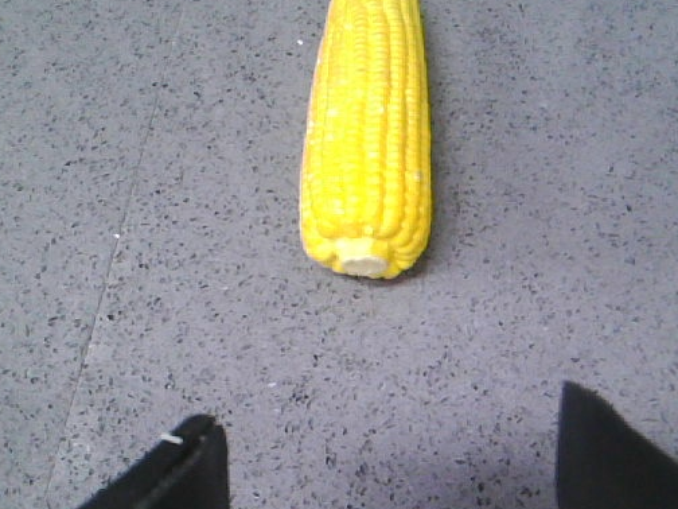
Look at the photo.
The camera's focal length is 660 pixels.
the corn @ (365,170) L/R of the gripper - Left
jaw tips to the corn @ (365,170) forward along the tool axis - 143 mm
